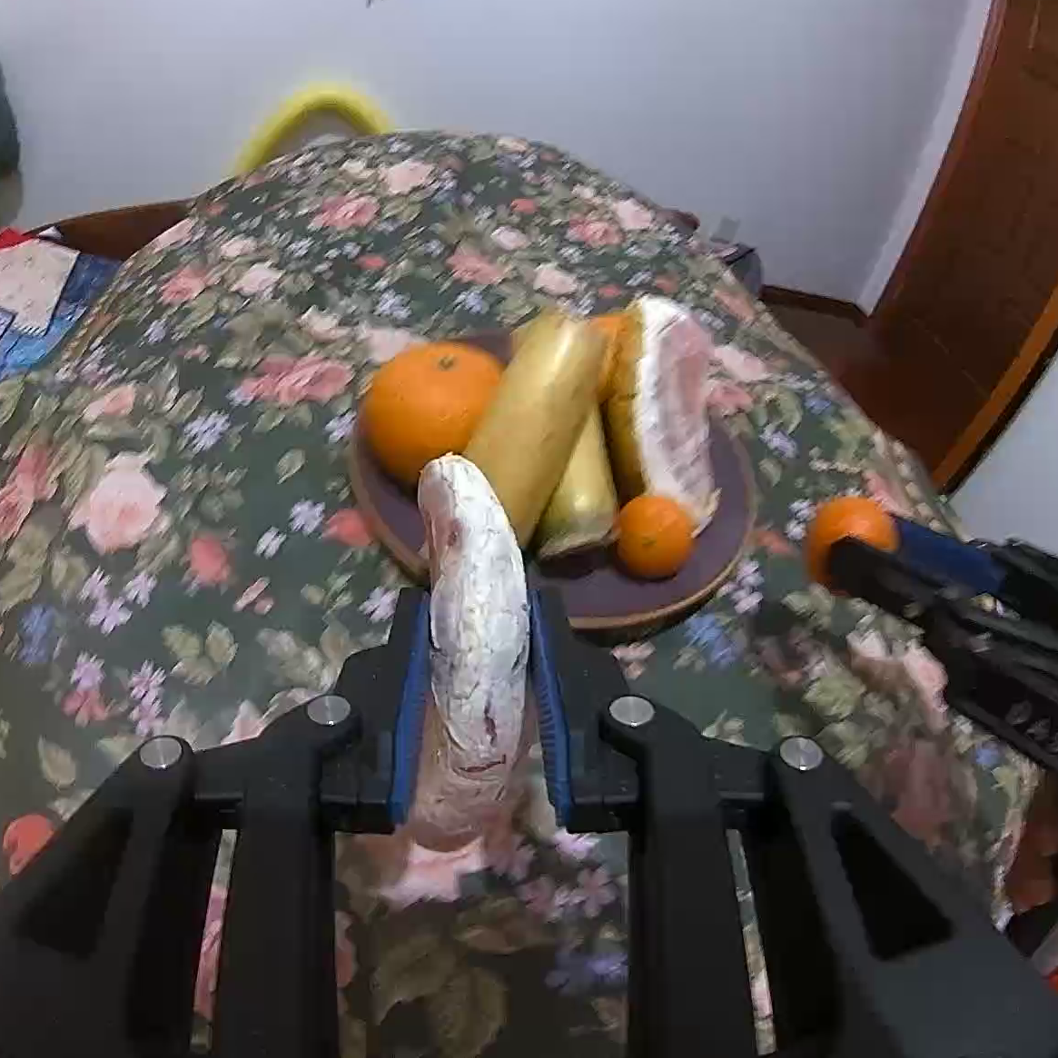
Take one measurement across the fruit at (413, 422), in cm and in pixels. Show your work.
Physical span ≈ 6.3 cm
Endpoints: (386, 472), (458, 343)
Span in pixels = √((458 - 386)² + (472 - 343)²) = 148 px
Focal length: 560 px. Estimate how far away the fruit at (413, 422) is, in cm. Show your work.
Depth = focal length · physical span / span in pixels = 560 · 6.3 / 148 = 23.8 cm
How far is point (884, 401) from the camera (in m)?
1.612
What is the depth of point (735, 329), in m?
0.445
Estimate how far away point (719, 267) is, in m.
0.559
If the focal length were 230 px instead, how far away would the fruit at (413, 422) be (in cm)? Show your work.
Depth = focal length · physical span / span in pixels = 230 · 6.3 / 148 = 9.8 cm
